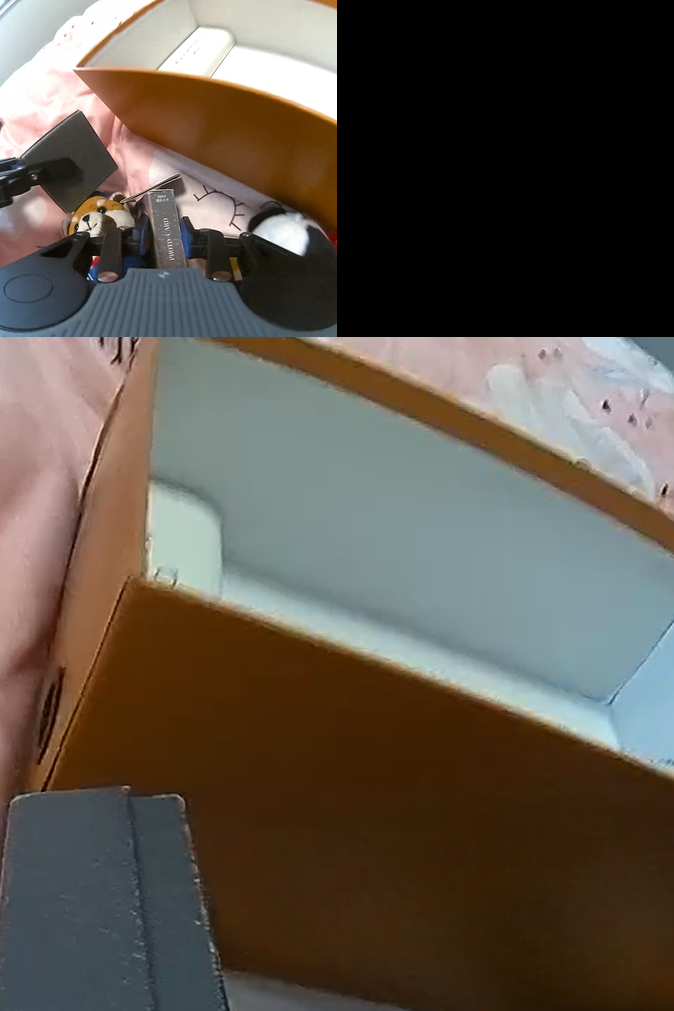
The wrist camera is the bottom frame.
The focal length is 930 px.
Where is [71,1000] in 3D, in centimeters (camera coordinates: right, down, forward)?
(-3.2, 4.0, 10.5)

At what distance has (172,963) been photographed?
4.48 inches

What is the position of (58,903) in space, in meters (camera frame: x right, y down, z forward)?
(-0.038, 0.032, 0.122)

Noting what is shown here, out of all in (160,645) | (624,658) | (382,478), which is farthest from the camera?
(624,658)

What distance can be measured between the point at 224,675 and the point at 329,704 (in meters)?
0.023

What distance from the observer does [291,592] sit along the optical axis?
424 mm

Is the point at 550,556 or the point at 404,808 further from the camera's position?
the point at 550,556

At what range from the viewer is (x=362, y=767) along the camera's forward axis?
8.14 inches

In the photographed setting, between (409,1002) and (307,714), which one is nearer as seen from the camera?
(307,714)

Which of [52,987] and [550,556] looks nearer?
[52,987]

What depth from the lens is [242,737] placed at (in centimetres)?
19.9

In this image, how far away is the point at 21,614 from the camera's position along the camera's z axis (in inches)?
11.56

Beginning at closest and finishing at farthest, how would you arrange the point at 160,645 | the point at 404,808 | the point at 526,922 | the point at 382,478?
the point at 160,645 < the point at 404,808 < the point at 526,922 < the point at 382,478

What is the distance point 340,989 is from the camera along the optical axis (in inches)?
10.49

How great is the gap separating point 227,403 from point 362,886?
0.708 ft

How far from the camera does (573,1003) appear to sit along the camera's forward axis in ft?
0.934

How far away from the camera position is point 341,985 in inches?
10.44

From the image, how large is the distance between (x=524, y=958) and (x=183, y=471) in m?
0.239

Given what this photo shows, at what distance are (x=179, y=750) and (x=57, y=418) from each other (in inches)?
8.83

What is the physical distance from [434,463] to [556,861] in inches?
8.27

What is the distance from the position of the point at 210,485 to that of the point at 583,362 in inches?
29.22

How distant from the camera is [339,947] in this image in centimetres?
25.2

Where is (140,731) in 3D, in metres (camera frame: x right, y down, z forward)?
(-0.042, 0.012, 0.197)
